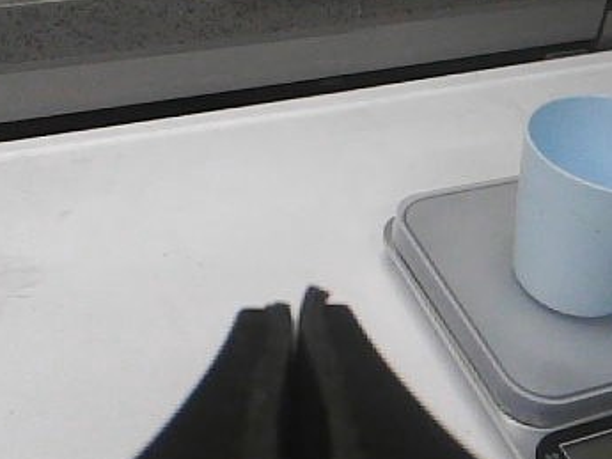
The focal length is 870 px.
Q1. What's the z-distance of the surface at (508, 107) from the camera, in centimeters?
A1. 62.2

Q2. What's the z-distance of the surface at (245, 36) from the camera, in centimeters?
A2. 57.0

Q3. What's the z-distance of the surface at (396, 147) from the camera, in centimeters?
A3. 57.8

Q4. What's the z-distance of the surface at (394, 234) from the camera, in centimeters?
A4. 47.2

